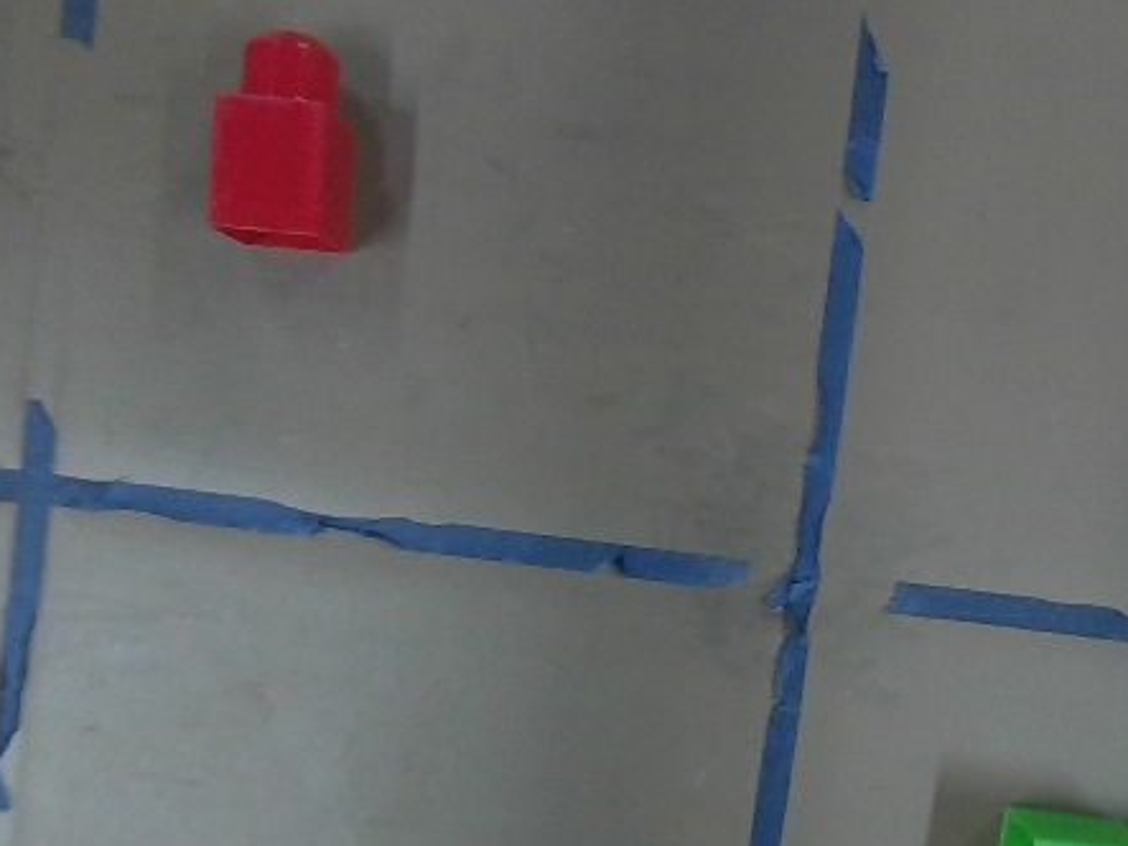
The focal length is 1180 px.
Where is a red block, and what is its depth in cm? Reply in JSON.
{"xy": [283, 143], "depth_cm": 32.6}
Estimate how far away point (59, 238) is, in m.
0.358
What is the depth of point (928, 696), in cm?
37.4
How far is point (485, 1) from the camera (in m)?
0.355
